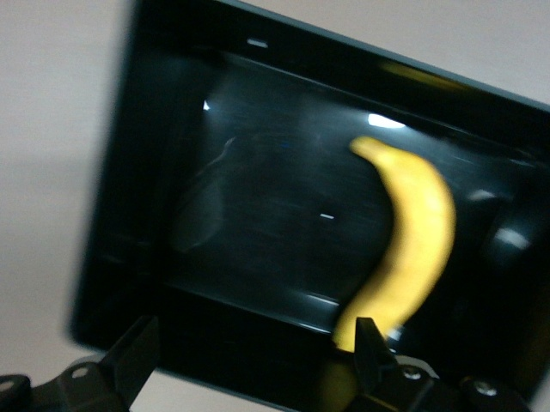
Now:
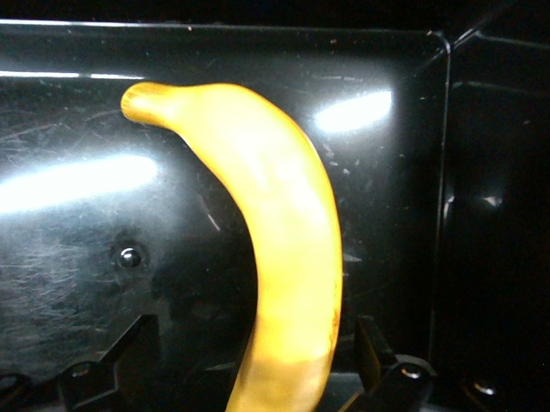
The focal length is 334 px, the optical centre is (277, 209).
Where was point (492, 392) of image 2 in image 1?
on the gripper
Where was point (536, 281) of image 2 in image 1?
[525, 286]
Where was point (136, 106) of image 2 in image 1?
[361, 147]
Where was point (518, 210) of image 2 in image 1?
[529, 254]
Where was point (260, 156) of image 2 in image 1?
[426, 198]
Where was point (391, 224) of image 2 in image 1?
[460, 240]
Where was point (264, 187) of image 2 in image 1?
[422, 212]
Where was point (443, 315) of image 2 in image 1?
[470, 292]
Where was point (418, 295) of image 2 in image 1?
[460, 279]
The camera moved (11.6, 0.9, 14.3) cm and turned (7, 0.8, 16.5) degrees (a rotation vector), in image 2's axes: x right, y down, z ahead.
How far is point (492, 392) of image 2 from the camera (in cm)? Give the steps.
In image 1: it moves with the camera, so can't triangulate
Depth by eye ~ 9.3 cm
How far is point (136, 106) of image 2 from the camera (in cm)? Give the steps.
In image 1: (361, 147)
Lens distortion: small
Corrected for the turn = (361, 147) rotated by (-7, -0.8, -16.5) degrees = (340, 168)
Shift in x = 340 - 136 = 204 px
Pixels from centre = 340 - 277 = 63 px
Depth = (focal length * move right - pixels from centre * move ahead) / shift = (334 * 11.6 - 63 * 14.3) / 204 = (3874.4 - 900.9) / 204 = 2973.5 / 204 = 14.6 cm
